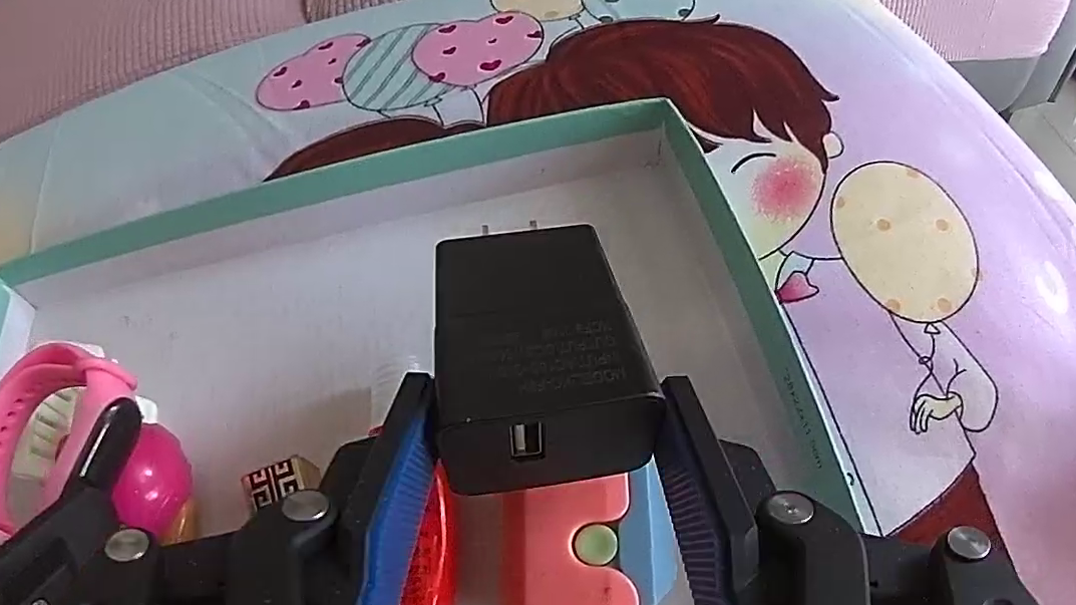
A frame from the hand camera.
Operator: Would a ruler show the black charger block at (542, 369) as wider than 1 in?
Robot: Yes
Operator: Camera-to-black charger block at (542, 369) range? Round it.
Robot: Approximately 4 in
